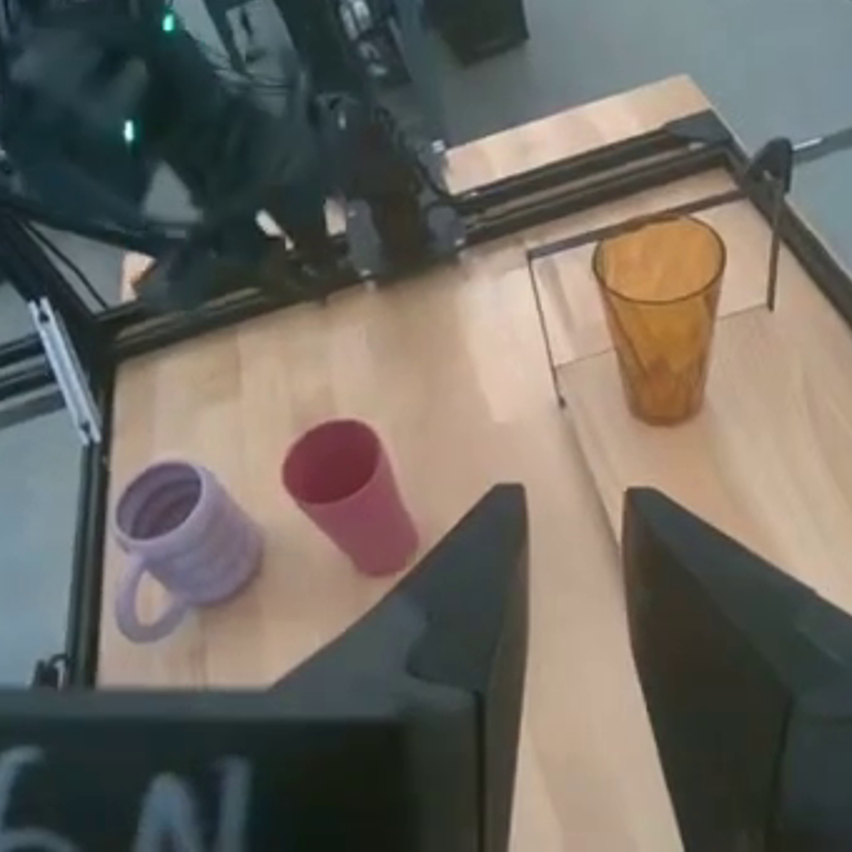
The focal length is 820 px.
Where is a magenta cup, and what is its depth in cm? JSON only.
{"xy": [382, 540], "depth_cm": 62.9}
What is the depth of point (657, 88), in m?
1.023
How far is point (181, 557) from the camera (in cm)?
62.5
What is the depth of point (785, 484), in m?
0.612
